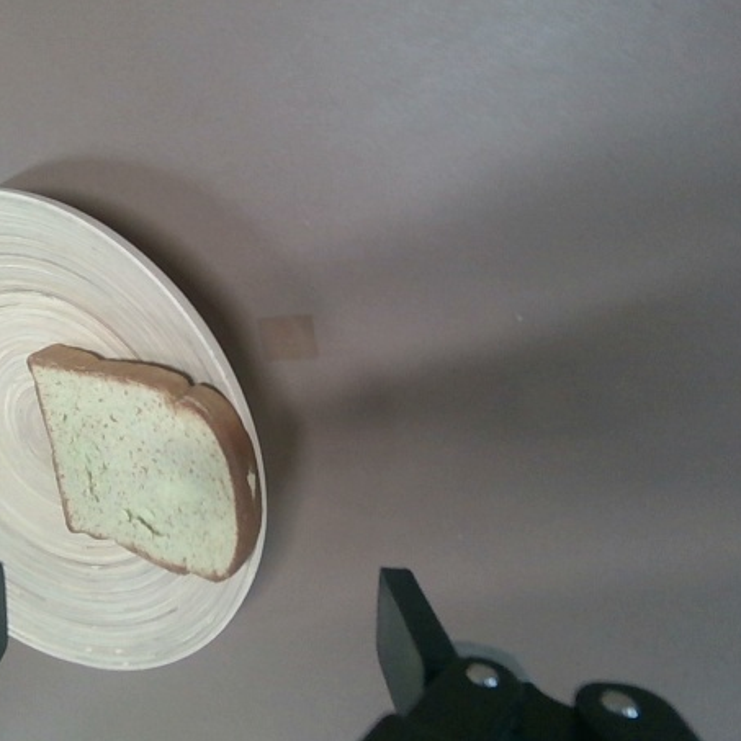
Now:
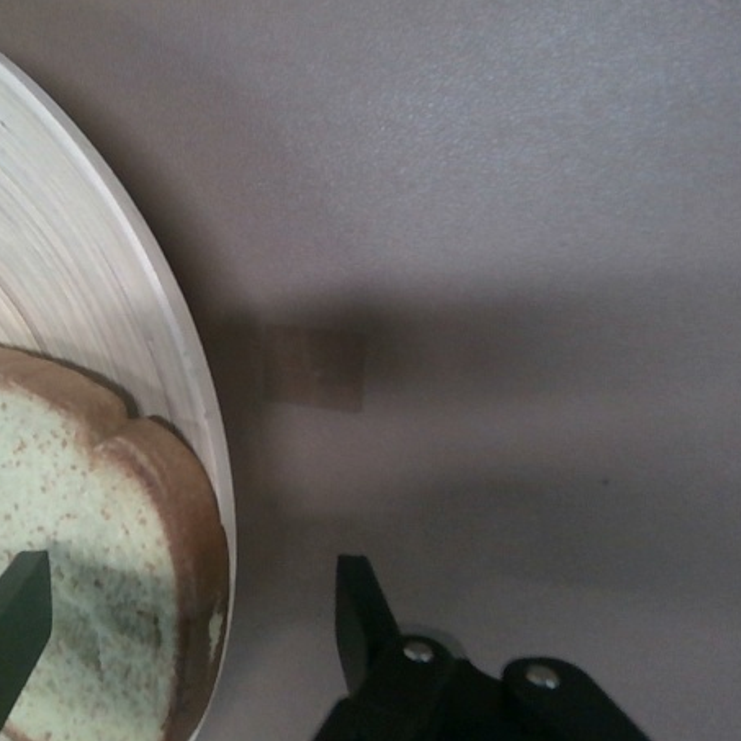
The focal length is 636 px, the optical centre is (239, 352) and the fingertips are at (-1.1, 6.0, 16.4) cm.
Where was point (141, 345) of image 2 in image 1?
[187, 347]
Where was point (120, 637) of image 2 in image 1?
[207, 495]
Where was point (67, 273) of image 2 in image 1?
[142, 316]
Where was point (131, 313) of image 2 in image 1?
[178, 332]
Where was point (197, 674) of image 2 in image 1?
[247, 505]
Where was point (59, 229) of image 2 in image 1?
[133, 295]
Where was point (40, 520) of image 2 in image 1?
[156, 447]
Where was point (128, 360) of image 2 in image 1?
[183, 356]
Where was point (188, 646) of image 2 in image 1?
[239, 491]
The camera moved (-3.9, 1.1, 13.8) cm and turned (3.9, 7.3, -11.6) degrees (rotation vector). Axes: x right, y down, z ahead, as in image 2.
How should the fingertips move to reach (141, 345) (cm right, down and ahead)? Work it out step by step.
Same point in image 1: (187, 347)
Lens distortion: small
With the camera's turn undone = (187, 347) rotated by (-3.9, -7.3, 11.6) degrees = (102, 372)
Shift in x = 102 - 141 = -39 px
Pixels from centre = 102 - 239 = -137 px
Depth = (focal length * move right - pixels from centre * move ahead) / shift = (636 * (-3.9) - (-137) * 13.8) / (-39) = (-2480.4 - (-1890.6)) / (-39) = -589.8 / (-39) = 15.1 cm
Right of the camera = (x - centre x) * depth / focal length = (141 - 239) * 15.1 / 636 = -2.3 cm
Down from the camera = (y - centre y) * depth / focal length = (345 - 352) * 15.1 / 636 = -0.2 cm
From the fingertips = (right, down, depth) - fingertips = (-2.3, -0.2, 15.1) - (-1.1, 6.0, 16.4) = (-1.2, -6.2, -1.3) cm
Between the fingers? no
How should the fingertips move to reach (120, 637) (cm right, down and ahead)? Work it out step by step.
Same point in image 1: (207, 495)
Lens distortion: small
With the camera's turn undone = (207, 495) rotated by (-3.9, -7.3, 11.6) degrees = (90, 526)
Shift in y = 526 - 637 = -111 px
Pixels from centre = 526 - 352 = 174 px
Depth = (focal length * move down - pixels from centre * move ahead) / shift = (636 * 1.1 - 174 * 13.8) / (-111) = (699.6 - 2401.2) / (-111) = -1701.6 / (-111) = 15.3 cm
Right of the camera = (x - centre x) * depth / focal length = (120 - 239) * 15.3 / 636 = -2.9 cm
Down from the camera = (y - centre y) * depth / focal length = (637 - 352) * 15.3 / 636 = 6.9 cm
From the fingertips = (right, down, depth) - fingertips = (-2.9, 6.9, 15.3) - (-1.1, 6.0, 16.4) = (-1.8, 0.9, -1.1) cm
Between the fingers? yes
